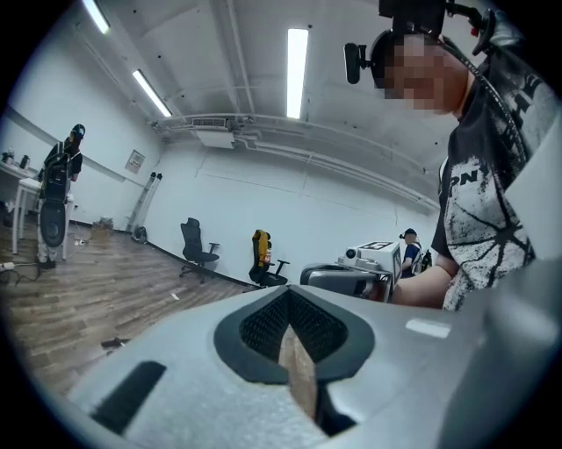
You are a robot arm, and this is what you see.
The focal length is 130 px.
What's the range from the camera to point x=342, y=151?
Looks like 276.2 centimetres.
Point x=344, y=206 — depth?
The camera is 276.7 centimetres from point x=344, y=206.
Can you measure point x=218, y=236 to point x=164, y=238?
Around 156.1 centimetres, point to point.
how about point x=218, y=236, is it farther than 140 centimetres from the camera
Yes.
